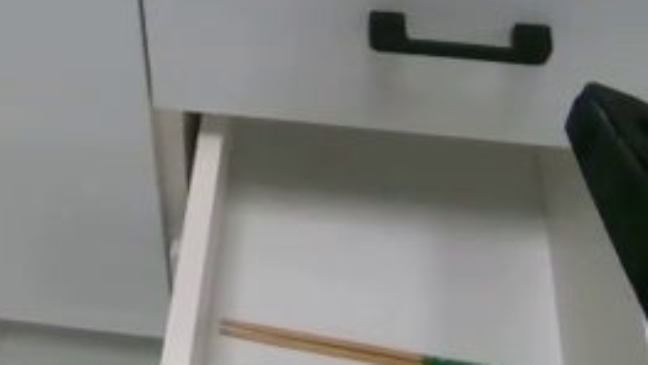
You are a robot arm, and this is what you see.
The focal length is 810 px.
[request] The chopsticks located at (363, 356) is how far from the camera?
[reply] 70.8 centimeters
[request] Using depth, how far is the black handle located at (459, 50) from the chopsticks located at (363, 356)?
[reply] 35.1 centimeters
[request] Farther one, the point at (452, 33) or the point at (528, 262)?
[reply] the point at (528, 262)
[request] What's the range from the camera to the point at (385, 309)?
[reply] 73.4 centimeters
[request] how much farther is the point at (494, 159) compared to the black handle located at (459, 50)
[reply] 39.3 centimeters
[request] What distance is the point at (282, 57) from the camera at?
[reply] 45.8 centimeters
